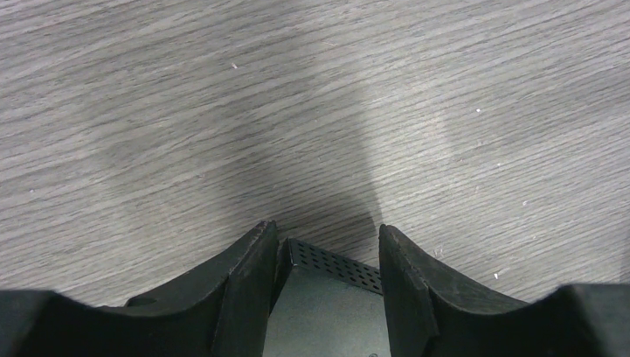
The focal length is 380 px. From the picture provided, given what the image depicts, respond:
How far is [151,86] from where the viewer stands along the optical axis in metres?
0.133

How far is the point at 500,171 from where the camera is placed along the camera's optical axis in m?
0.157

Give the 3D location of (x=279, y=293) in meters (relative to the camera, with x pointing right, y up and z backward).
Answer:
(-0.013, -0.042, -0.137)

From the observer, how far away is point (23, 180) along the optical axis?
135 mm

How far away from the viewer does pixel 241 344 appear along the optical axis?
9.2 cm

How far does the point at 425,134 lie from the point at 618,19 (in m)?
0.092

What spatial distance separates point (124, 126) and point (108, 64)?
0.068ft

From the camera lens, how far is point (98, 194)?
139mm

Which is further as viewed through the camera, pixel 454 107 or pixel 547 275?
pixel 547 275

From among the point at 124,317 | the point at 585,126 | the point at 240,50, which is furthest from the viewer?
the point at 585,126

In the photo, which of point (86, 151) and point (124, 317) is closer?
point (124, 317)

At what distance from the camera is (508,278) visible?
0.171 meters

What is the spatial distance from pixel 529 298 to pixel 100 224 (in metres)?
0.191

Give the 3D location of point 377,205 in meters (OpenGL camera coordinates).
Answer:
(0.026, -0.011, -0.154)

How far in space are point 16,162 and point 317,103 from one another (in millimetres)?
106

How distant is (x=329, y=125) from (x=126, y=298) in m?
0.105

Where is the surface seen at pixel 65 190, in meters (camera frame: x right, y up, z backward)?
(-0.089, -0.004, -0.137)

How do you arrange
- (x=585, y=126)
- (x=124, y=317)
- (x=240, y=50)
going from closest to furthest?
(x=124, y=317) → (x=240, y=50) → (x=585, y=126)

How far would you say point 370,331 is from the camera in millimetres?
143

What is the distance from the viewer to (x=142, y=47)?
0.425 feet

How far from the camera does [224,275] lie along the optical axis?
0.092m

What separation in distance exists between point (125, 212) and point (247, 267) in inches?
2.70

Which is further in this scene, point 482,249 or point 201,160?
point 482,249
